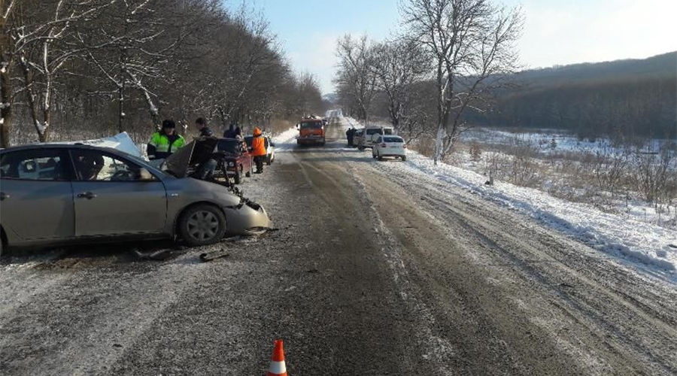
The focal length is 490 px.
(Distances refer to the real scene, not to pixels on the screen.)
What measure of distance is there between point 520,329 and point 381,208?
6427mm

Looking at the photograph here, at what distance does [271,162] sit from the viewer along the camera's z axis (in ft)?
78.2

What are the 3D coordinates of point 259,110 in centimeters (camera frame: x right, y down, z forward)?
(-823, -807, 5153)

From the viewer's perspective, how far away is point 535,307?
16.6 ft

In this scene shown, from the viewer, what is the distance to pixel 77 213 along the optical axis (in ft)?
20.6

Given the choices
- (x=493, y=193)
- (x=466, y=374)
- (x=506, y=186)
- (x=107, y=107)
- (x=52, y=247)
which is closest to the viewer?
(x=466, y=374)

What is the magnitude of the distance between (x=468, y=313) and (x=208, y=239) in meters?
3.91

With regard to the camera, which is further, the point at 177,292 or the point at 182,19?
the point at 182,19

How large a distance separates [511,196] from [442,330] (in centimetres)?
963

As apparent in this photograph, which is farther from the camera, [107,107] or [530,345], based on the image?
[107,107]

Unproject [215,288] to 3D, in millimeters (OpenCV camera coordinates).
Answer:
(-1343, 1097, 5379)

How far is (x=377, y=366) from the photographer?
3.70 m

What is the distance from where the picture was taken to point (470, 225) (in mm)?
9203

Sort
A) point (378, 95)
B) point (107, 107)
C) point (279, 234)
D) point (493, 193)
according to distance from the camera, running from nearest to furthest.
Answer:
point (279, 234) < point (493, 193) < point (107, 107) < point (378, 95)

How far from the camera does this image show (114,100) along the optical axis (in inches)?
906

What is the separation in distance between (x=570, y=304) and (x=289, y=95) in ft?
235

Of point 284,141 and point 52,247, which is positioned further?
point 284,141

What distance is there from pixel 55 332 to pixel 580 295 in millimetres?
5275

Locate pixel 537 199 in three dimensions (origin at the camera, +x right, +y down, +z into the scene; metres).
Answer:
(5.29, 0.31, 13.09)

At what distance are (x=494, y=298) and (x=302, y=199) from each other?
733cm

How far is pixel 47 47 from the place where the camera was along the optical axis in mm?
13867

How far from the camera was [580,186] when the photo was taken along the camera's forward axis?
22266mm

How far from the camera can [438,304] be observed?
5.04 meters
